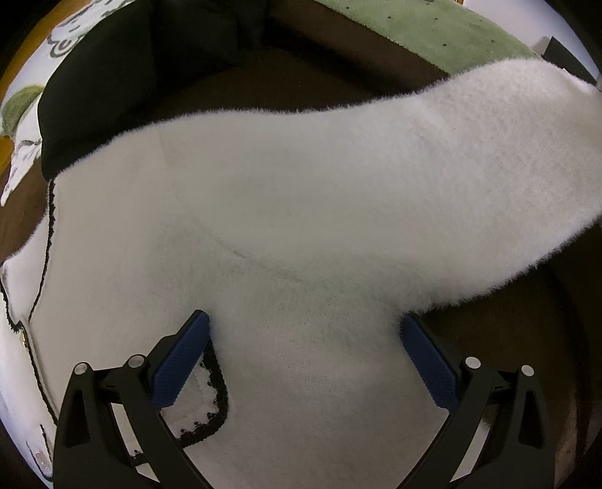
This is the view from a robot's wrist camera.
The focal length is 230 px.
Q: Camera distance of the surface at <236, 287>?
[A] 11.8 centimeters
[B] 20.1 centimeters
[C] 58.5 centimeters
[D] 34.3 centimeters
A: [A] 11.8 centimeters
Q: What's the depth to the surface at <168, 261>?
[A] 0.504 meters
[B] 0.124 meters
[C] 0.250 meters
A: [B] 0.124 meters
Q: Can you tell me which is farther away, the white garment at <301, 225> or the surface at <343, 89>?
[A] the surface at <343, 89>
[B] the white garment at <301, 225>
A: [A] the surface at <343, 89>
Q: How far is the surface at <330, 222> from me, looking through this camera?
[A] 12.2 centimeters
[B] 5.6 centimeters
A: [A] 12.2 centimeters
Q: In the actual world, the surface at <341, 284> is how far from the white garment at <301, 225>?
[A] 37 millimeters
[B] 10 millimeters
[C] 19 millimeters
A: [A] 37 millimeters
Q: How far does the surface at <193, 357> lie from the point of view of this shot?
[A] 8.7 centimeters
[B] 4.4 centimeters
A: [A] 8.7 centimeters
